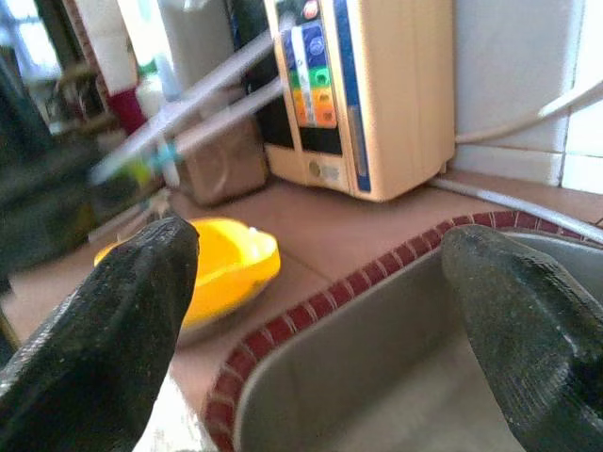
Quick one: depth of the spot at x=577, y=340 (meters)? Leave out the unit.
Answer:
0.056
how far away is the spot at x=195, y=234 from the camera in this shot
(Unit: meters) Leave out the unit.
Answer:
0.097
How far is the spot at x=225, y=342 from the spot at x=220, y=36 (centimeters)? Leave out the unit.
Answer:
39.9
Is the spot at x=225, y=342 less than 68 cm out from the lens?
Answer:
Yes
